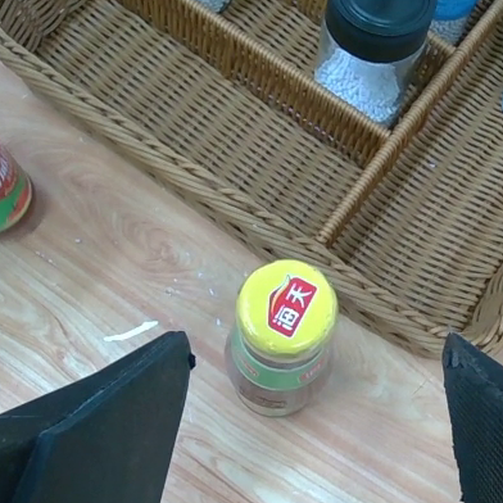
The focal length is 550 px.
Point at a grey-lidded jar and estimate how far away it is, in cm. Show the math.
Pixel: (380, 5)
Edges: (321, 32), (423, 52)
Size in the image = sqrt((423 - 321)^2 + (52 - 32)^2) = 104 px
Physical size: about 6.2 cm
Depth = focal length * physical size / size in the image = 550 * 6.2 / 104 = 32.8 cm
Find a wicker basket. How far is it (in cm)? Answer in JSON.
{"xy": [438, 208], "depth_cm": 39.7}
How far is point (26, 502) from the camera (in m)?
0.073
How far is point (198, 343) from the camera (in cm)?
35.7
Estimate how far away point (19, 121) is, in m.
0.385
